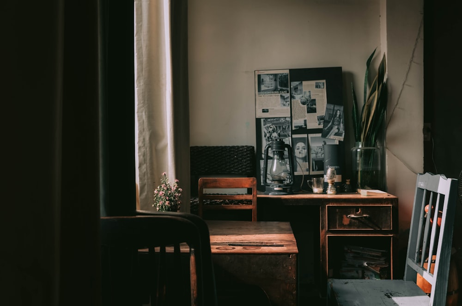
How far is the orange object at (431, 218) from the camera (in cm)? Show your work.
Edge pixels: (426, 204), (439, 226)
True size ≈ 16.4 cm
Apparent size = sqrt((439 - 426)^2 + (226 - 204)^2) = 26 px
Focal length ≈ 340 px
Depth = focal length * true size / apparent size = 340 * 16.4 / 26 = 214.5 cm
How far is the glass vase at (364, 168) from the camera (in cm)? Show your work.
Edge pixels: (359, 142), (359, 188)
True size ≈ 35.4 cm
Apparent size = 188 - 142 = 46 px
Depth = focal length * true size / apparent size = 340 * 35.4 / 46 = 261.7 cm
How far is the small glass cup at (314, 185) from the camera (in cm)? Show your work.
Edge pixels: (307, 183), (324, 183)
True size ≈ 12.8 cm
Apparent size = 324 - 307 = 17 px
Depth = focal length * true size / apparent size = 340 * 12.8 / 17 = 256.0 cm
